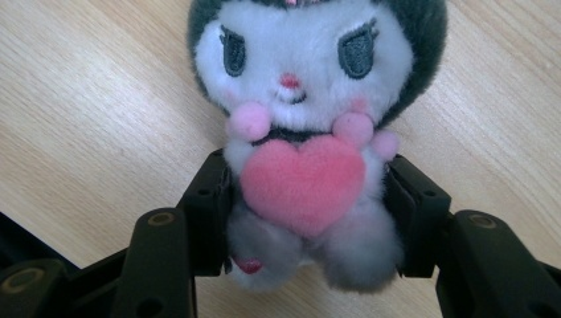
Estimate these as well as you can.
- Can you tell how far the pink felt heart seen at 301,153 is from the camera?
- 2.4 in.
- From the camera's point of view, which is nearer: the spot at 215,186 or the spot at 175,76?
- The spot at 215,186.
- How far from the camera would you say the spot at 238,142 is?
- 2.7 in.
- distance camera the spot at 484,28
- 4.5 in.
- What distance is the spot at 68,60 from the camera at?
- 4.6 in.
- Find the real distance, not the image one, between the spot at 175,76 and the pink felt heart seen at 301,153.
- 3.1 in.
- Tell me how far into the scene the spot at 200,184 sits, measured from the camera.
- 3.0 in.
